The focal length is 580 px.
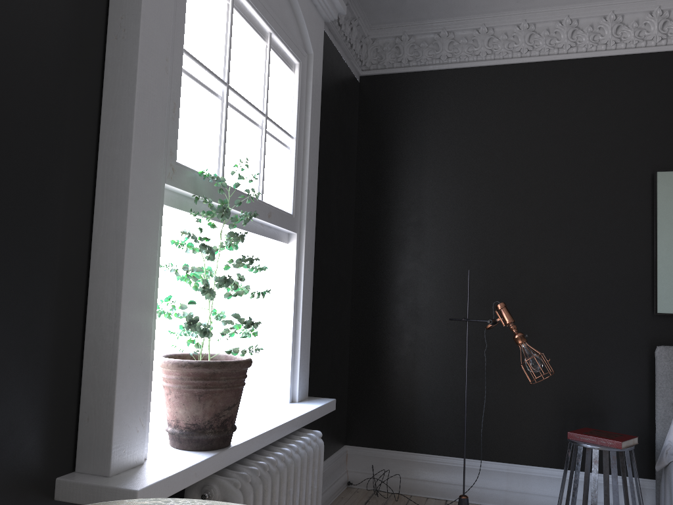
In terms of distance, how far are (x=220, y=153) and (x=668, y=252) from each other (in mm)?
3423

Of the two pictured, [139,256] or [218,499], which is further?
[218,499]

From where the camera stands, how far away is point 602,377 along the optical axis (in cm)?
438

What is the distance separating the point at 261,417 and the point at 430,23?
361cm

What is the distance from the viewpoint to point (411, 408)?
4.77m

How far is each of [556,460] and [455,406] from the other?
2.75 ft

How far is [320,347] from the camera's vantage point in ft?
13.9

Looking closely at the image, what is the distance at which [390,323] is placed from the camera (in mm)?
4884

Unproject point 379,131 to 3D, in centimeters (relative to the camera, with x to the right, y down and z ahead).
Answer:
(37, -115, 505)

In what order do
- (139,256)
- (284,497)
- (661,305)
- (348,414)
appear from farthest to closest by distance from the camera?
(348,414) > (661,305) > (284,497) > (139,256)

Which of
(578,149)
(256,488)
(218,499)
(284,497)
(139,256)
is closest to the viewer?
(139,256)

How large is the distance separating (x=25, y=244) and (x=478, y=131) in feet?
12.8

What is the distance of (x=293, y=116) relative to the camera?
135 inches

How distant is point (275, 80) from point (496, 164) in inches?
89.9

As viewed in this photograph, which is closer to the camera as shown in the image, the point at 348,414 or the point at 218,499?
the point at 218,499

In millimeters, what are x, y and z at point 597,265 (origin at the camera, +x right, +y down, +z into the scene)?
(1992, 14, 4454)

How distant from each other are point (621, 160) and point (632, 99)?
0.48m

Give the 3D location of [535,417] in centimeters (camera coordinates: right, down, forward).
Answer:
(154, 118, 449)

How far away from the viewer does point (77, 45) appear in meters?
1.85

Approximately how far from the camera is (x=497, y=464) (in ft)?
14.9

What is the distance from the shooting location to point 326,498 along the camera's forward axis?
4284 mm

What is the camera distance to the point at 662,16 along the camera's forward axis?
14.5 feet

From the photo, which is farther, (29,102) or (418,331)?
(418,331)
